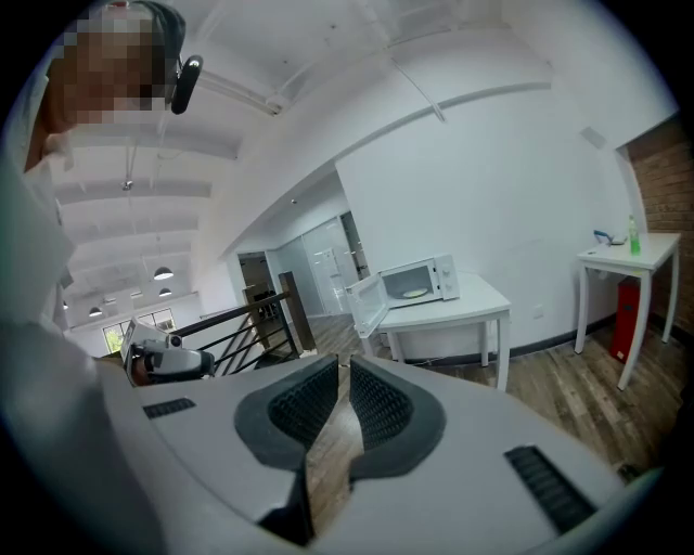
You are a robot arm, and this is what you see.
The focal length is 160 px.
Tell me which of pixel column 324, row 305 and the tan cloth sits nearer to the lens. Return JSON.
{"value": null}
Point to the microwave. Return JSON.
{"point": [415, 284]}
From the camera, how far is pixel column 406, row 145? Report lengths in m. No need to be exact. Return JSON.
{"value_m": 1.1}
